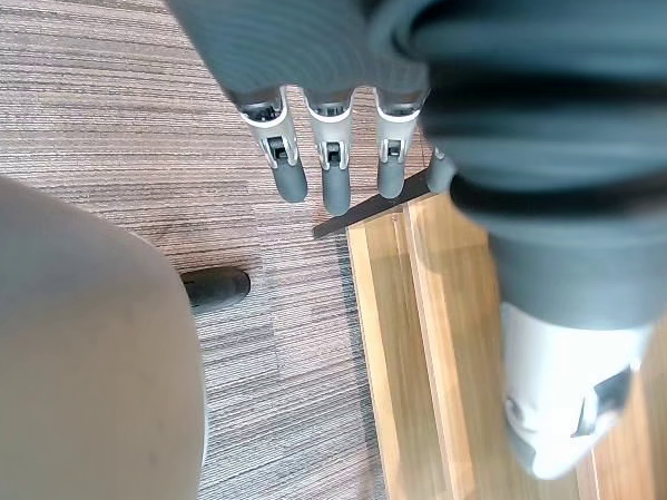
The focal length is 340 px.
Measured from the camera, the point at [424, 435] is 53.8 cm away.
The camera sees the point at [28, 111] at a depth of 46.8 cm.
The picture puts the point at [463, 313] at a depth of 36.8 cm.
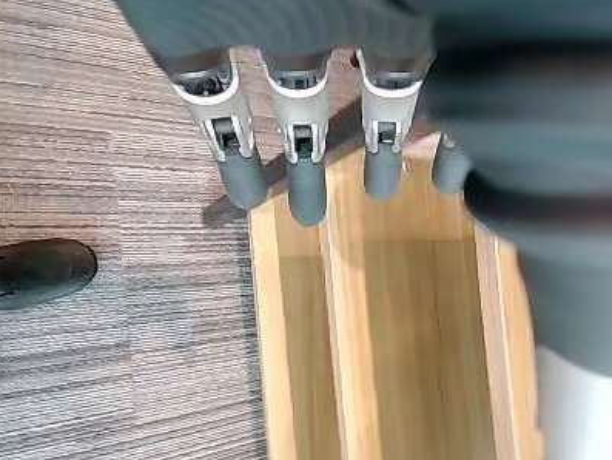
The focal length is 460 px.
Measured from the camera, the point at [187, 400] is 57.0 cm away.
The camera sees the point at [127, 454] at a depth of 52.9 cm.
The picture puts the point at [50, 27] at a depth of 56.6 cm.
